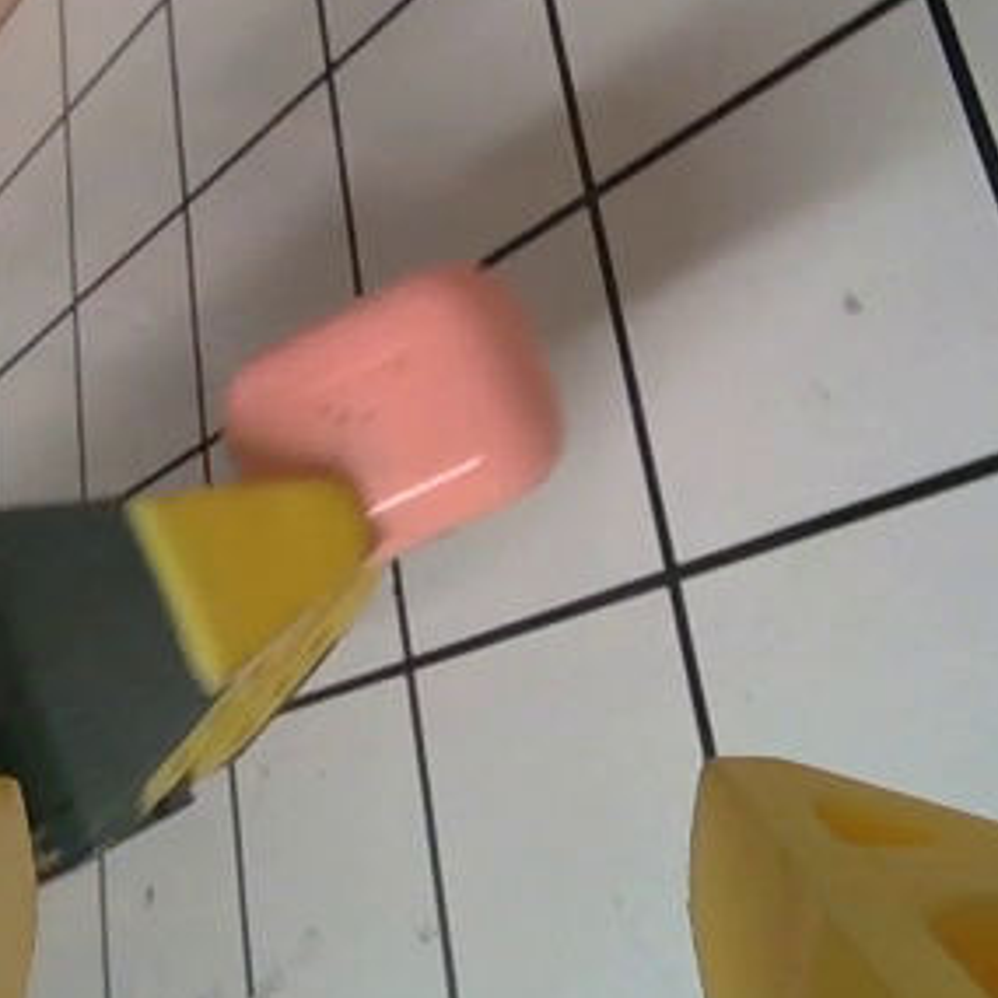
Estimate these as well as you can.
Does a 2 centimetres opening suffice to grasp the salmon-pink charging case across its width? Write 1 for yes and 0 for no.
0

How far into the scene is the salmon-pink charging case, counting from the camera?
~23.6 centimetres.

